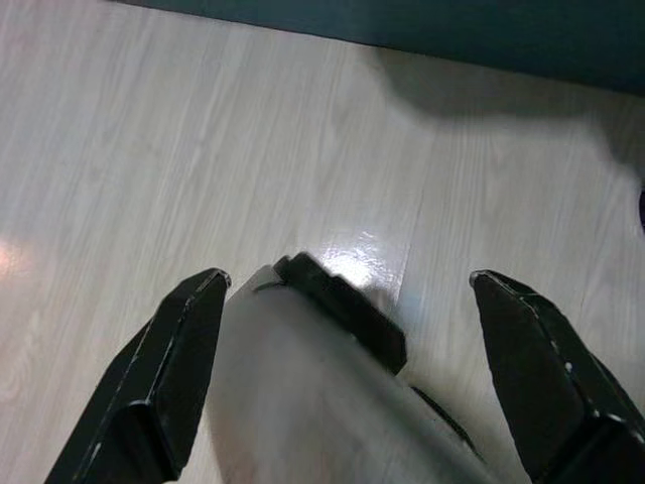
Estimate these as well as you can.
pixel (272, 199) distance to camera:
0.454 meters.
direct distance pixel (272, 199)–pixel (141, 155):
0.161 meters.
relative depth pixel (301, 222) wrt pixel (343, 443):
0.346 meters.
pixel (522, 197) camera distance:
0.450 meters.
